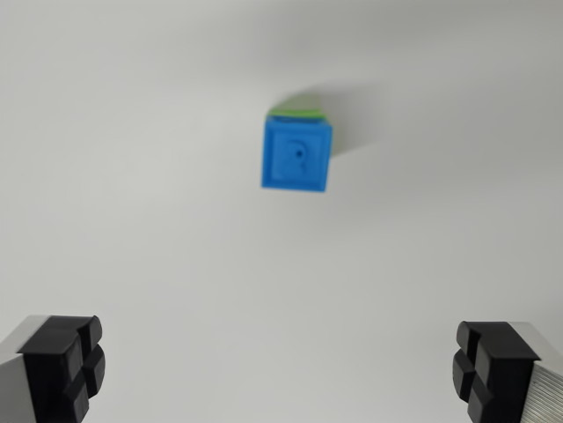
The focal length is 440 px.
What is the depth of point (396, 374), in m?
0.54
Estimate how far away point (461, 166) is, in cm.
46.3
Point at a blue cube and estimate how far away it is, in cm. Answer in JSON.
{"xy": [297, 143], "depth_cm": 35.5}
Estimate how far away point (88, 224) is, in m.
0.49
